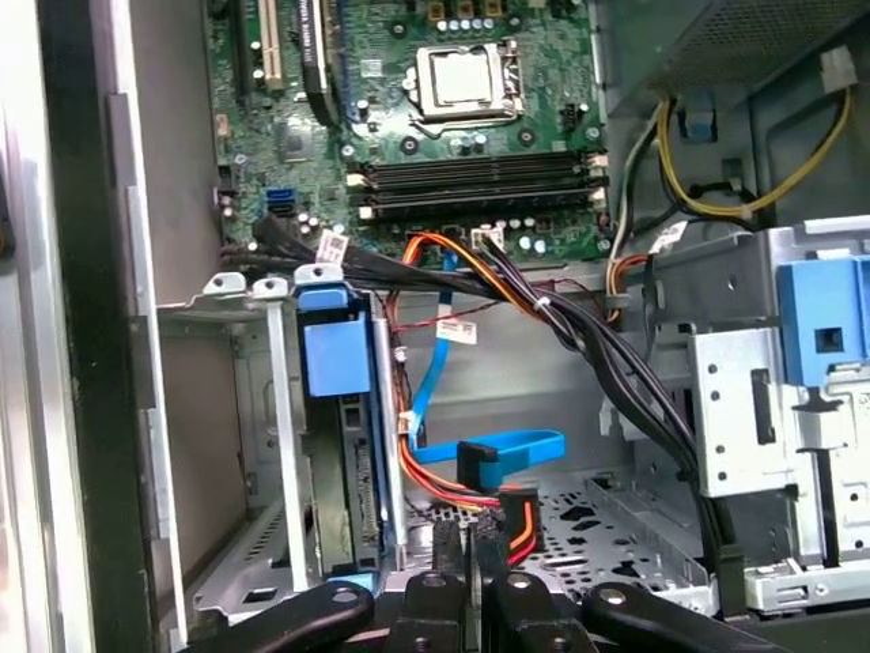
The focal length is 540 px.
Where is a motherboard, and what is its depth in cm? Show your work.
Location: (378, 121)
Opposite edges: (215, 132), (602, 132)
Apparent size = 602 - 215 = 387 px
True size ~ 24.2 cm
Distance = focal length * true size / apparent size = 540 * 24.2 / 387 = 33.8 cm
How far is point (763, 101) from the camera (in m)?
0.349
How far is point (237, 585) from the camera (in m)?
0.212
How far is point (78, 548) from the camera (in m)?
0.175
